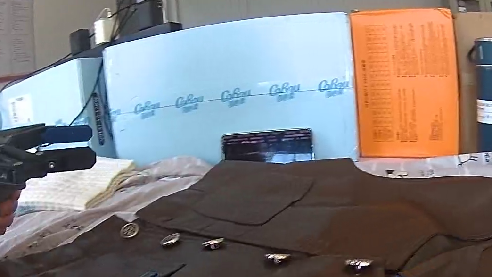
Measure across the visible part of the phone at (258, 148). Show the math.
Real size: about 16.1 cm
Edges: (221, 151), (313, 144)
Apparent size = sqrt((313 - 221)^2 + (151 - 144)^2) = 92 px
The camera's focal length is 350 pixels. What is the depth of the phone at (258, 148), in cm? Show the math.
Depth = focal length * real size / apparent size = 350 * 16.1 / 92 = 61.3 cm
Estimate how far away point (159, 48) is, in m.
0.583
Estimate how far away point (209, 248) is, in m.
0.298
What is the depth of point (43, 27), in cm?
208.4
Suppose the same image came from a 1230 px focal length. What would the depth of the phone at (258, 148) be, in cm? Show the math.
Depth = focal length * real size / apparent size = 1230 * 16.1 / 92 = 215.2 cm
